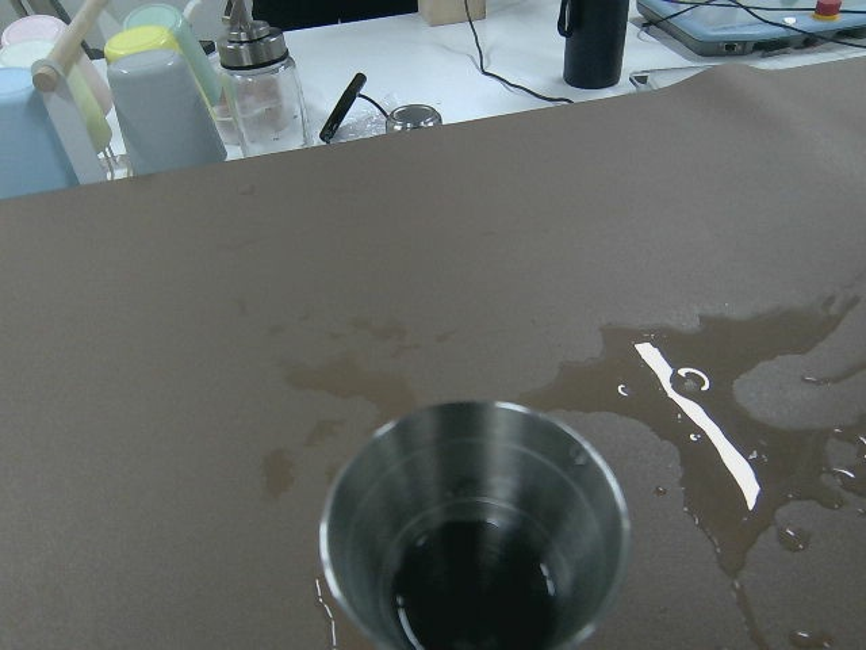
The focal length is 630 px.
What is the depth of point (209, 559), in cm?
22.2
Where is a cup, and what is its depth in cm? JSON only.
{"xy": [474, 531], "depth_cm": 18.7}
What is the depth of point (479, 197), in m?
0.396
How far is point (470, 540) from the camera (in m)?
0.187
